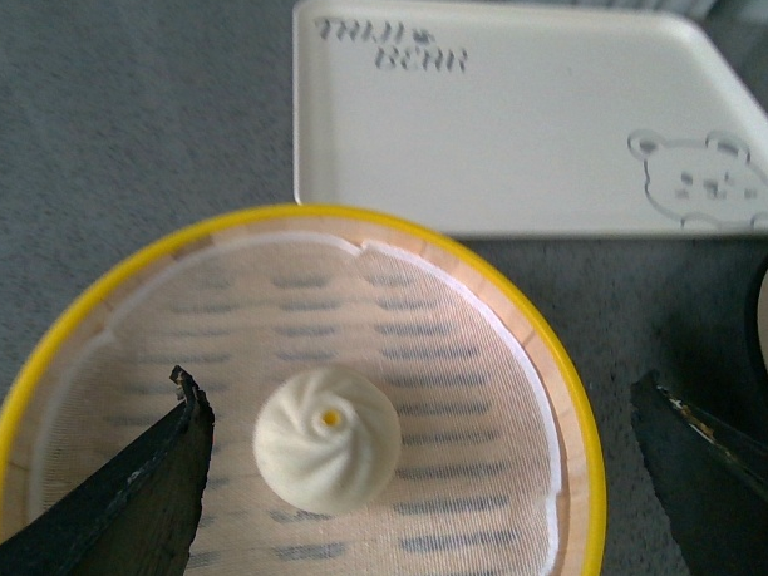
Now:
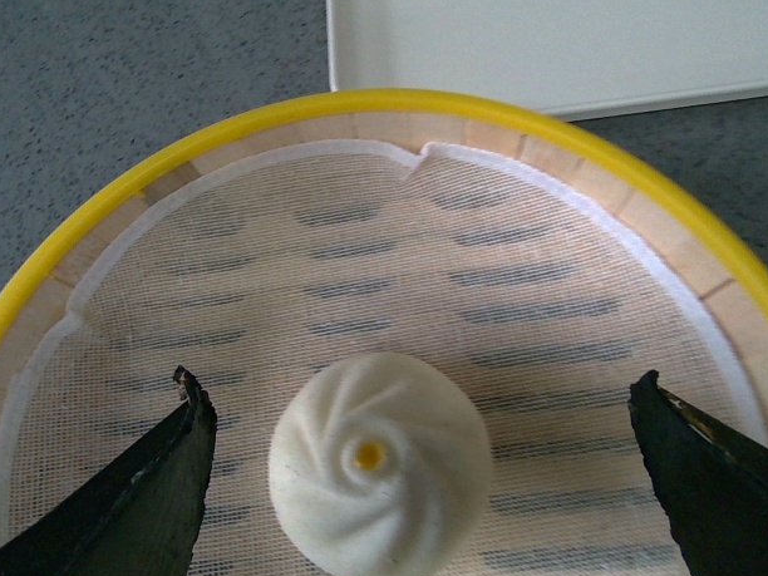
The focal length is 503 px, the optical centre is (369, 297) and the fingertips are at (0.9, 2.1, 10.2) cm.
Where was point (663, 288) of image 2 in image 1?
[502, 340]
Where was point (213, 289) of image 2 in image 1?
[209, 324]
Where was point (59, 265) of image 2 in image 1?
[110, 293]
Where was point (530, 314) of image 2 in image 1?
[425, 354]
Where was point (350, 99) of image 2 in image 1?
[322, 209]
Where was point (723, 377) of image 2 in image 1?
[534, 392]
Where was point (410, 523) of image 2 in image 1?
[353, 461]
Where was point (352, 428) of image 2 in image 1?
[320, 402]
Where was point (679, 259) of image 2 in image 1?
[509, 321]
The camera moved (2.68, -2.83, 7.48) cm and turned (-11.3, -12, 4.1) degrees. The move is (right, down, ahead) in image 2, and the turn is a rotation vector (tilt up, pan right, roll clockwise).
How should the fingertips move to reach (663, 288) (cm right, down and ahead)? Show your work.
In image 1: (502, 340)
Lens distortion: small
Without the rotation = (502, 340) rotated by (11.3, 12, -4.1) degrees = (624, 225)
Disparity in y = 225 − 288 = -63 px
Pixels from centre = 225 − 297 = -72 px
Depth = (focal length × move down − pixels from centre × move ahead) / disparity = (503 × (-2.83) − (-72) × 7.48) / (-63) = (-1423.49 − (-538.56)) / (-63) = -884.93 / (-63) = 14.0 cm
Right of the camera = (x − centre x) × depth / focal length = (663 − 369) × 14.0 / 503 = 8.2 cm
Down from the camera = (y − centre y) × depth / focal length = (288 − 297) × 14.0 / 503 = -0.3 cm
Offset = (right, down, depth) − fingertips = (8.2, -0.3, 14.0) − (0.9, 2.1, 10.2) = (7.3, -2.4, 3.8) cm
Between the fingers? no
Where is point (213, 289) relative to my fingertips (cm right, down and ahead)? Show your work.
In image 1: (209, 324)
Lens distortion: small
Without the rotation = (209, 324) rotated by (11.3, 12, -4.1) degrees = (318, 232)
Disparity in x = 318 − 213 = 105 px
Pixels from centre = 318 − 369 = -51 px
Depth = (focal length × move right − pixels from centre × move ahead) / disparity = (503 × 2.68 − (-51) × 7.48) / 105 = (1348.04 − (-381.48)) / 105 = 1729.52 / 105 = 16.5 cm
Right of the camera = (x − centre x) × depth / focal length = (213 − 369) × 16.5 / 503 = -5.1 cm
Down from the camera = (y − centre y) × depth / focal length = (289 − 297) × 16.5 / 503 = -0.3 cm
Offset = (right, down, depth) − fingertips = (-5.1, -0.3, 16.5) − (0.9, 2.1, 10.2) = (-6.0, -2.4, 6.3) cm
Between the fingers? no
